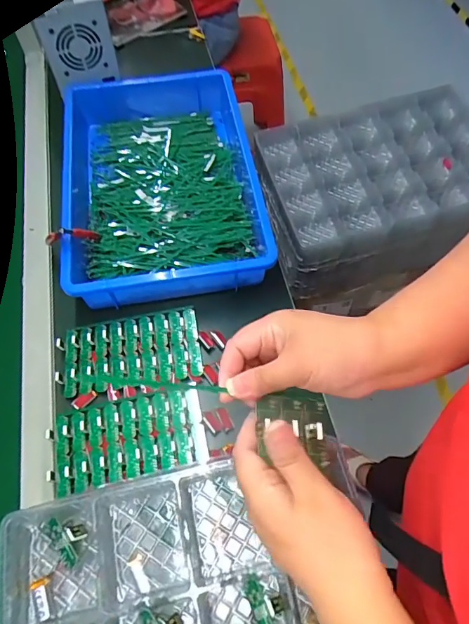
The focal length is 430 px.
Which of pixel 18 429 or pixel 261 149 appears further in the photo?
pixel 261 149

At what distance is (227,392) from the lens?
29.9 cm

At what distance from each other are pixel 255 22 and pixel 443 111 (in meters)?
0.76

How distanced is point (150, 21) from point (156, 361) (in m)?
0.82

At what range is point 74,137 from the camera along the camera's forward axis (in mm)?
747

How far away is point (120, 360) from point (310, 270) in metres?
0.41

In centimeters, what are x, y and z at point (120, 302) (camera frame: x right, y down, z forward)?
(-16.3, -1.4, 61.0)

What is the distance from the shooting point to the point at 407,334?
28.6 cm

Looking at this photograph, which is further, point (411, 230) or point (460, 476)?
point (411, 230)

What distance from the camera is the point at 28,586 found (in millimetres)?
370

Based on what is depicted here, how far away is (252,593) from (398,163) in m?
0.80

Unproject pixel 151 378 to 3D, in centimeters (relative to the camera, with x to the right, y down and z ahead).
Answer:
(-11.0, 8.8, 56.6)

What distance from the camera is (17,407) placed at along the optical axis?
1.895ft

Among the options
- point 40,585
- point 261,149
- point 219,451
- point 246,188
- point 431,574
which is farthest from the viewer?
point 261,149

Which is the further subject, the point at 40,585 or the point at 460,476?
the point at 40,585

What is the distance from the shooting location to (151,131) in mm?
782

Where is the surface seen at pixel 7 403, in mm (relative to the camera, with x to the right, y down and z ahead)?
(-310, 125, 581)

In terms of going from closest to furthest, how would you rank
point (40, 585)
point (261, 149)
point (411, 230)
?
point (40, 585)
point (411, 230)
point (261, 149)

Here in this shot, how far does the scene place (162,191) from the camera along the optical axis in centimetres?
69.7

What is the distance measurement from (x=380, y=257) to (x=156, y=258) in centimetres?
47.3

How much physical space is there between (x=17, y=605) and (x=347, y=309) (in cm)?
88.4

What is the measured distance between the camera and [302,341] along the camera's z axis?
29.8 cm

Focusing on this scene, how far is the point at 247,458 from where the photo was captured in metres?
0.29
